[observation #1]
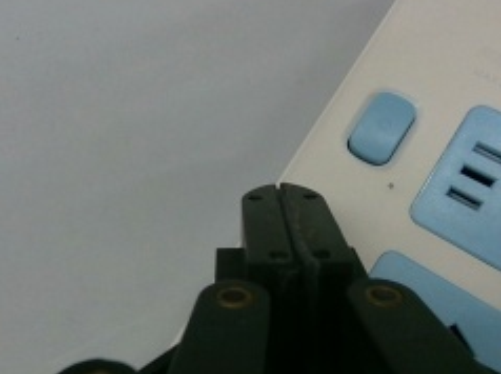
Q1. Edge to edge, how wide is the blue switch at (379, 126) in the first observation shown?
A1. 1.2 centimeters

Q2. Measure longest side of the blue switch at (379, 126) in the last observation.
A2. 1.8 centimeters

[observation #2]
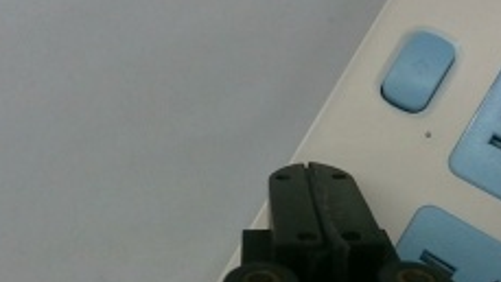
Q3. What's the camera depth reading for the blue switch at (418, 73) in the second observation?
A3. 10.7 centimeters

